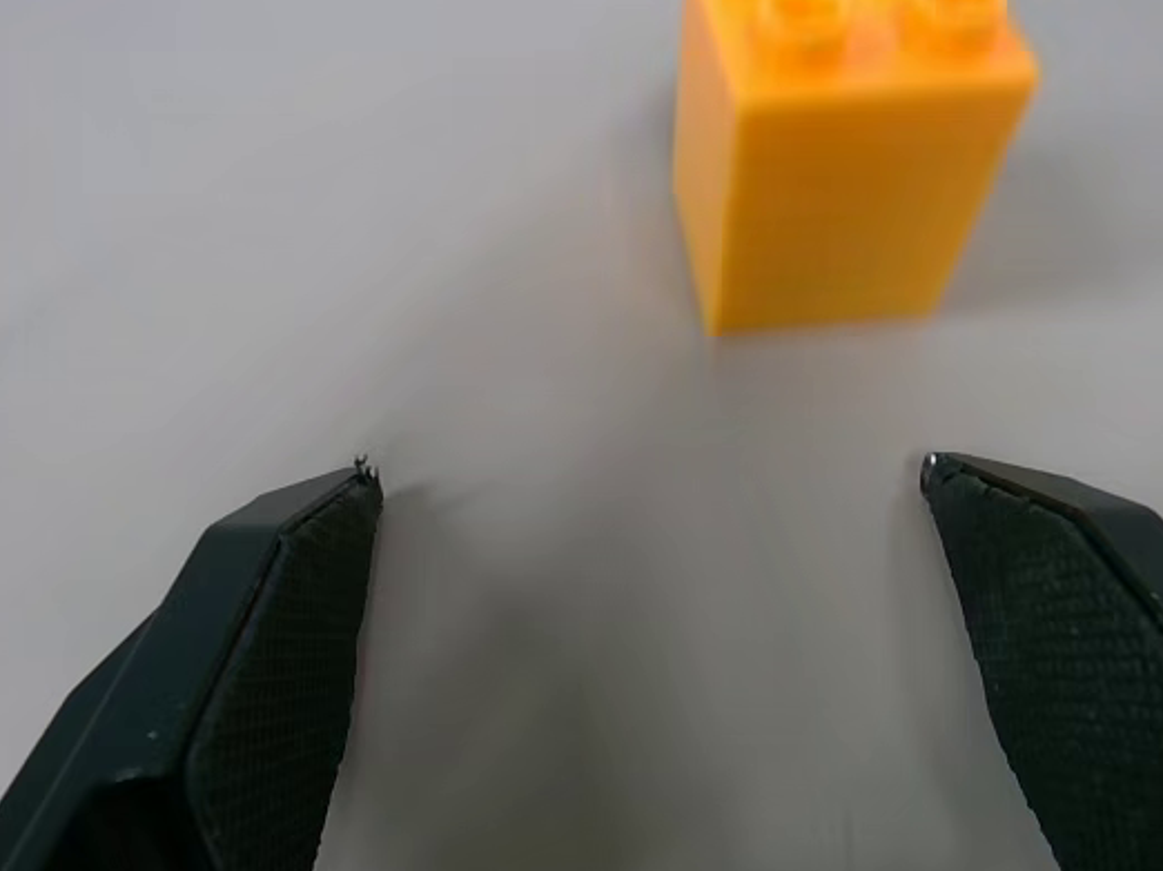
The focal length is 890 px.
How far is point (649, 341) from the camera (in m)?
0.114
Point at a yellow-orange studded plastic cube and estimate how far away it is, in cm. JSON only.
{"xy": [858, 74], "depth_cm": 8.6}
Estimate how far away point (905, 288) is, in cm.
10.9
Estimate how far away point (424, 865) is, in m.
0.082
